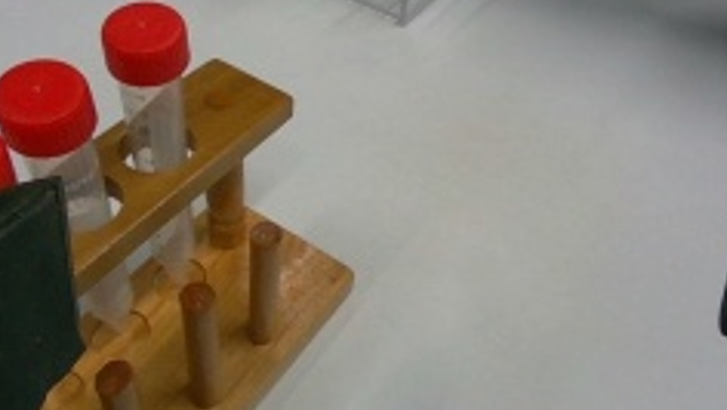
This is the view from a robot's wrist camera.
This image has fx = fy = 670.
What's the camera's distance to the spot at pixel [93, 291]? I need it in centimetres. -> 19.8
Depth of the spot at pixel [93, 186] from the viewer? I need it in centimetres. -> 16.4
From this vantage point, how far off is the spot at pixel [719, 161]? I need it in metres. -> 0.357
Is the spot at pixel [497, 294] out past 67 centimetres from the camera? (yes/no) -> No.
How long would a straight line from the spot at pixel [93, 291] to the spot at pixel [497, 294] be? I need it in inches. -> 6.4
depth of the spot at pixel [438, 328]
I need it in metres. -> 0.269
